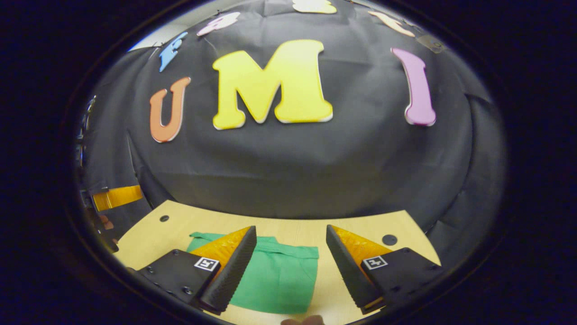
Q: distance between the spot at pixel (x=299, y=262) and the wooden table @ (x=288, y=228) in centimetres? 15.2 cm
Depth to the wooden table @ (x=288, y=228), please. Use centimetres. 43.2 cm
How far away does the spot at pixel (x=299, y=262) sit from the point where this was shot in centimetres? 29.1 cm
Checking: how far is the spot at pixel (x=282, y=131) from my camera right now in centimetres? 36.6 cm
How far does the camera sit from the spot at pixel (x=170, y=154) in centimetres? 44.2 cm
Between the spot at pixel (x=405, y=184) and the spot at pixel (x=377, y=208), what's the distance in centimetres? 13.7 cm
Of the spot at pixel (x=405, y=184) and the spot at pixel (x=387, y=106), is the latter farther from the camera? no
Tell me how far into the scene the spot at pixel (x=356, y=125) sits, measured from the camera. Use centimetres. 32.5 cm
